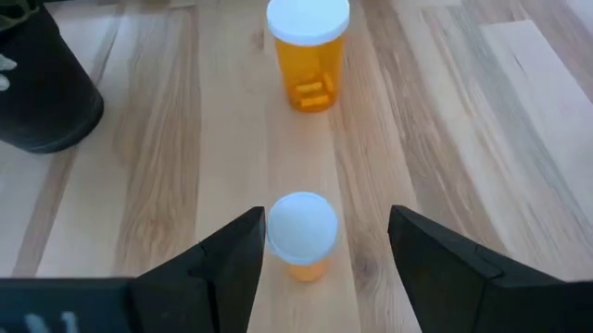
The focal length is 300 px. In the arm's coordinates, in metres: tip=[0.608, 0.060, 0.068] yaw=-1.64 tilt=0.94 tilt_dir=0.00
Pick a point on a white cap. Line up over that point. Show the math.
White cap: at (303, 234)
Going straight down, the gripper lands at: (330, 220)
Offset right in the image ≈ -0.010 m
Offset up in the image ≈ -0.005 m
Image right, in the arm's axes = (cos(yaw), sin(yaw)) = (cos(-1.64), sin(-1.64)) = (-0.069, -0.998)
Image up, in the arm's axes = (-sin(yaw), cos(yaw)) = (0.998, -0.069)
Move = offset right · image right + offset up · image up = -0.010 · (-0.069, -0.998) + (-0.005) · (0.998, -0.069) = (-0.004, 0.010) m
Goal = tip + move = (0.608, 0.060) + (-0.004, 0.010) = (0.604, 0.070) m
Distance to move = √((-0.004)² + 0.010²) = 0.011 m
Already lined up (within 0.02 m)? 0.011 < 0.02, so yes
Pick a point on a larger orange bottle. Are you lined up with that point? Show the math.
Larger orange bottle: at (309, 51)
Going straight down, the gripper lands at: (330, 220)
Offset right in the image ≈ -0.007 m
Offset up in the image ≈ 0.100 m
Image right, in the arm's axes = (cos(yaw), sin(yaw)) = (cos(-1.64), sin(-1.64)) = (-0.069, -0.998)
Image up, in the arm's axes = (-sin(yaw), cos(yaw)) = (0.998, -0.069)
Move = offset right · image right + offset up · image up = -0.007 · (-0.069, -0.998) + 0.100 · (0.998, -0.069) = (0.100, 0.000) m
Goal = tip + move = (0.608, 0.060) + (0.100, 0.000) = (0.708, 0.060) m
Distance to move = √(0.100² + 0.000²) = 0.100 m
Lined up (within 0.02 m)? 0.100 ≥ 0.02, so no
